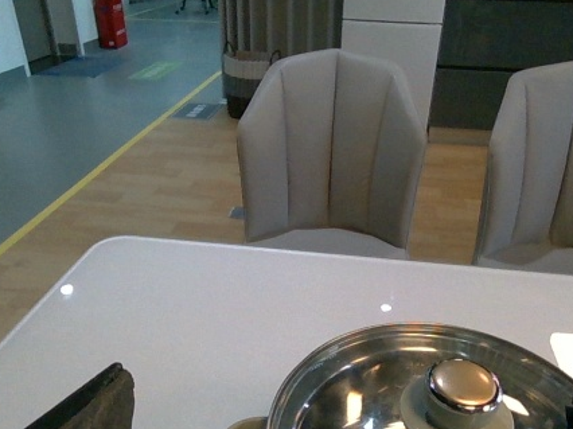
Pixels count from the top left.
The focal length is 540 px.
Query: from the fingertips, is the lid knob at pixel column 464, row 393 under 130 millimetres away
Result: No.
